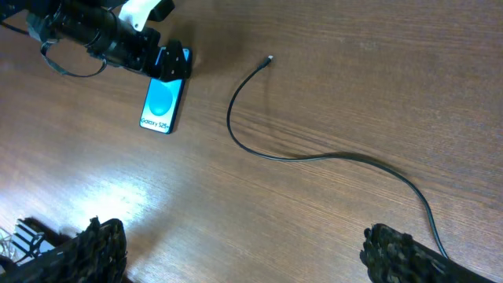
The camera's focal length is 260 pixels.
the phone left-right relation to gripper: left
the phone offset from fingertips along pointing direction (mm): 384
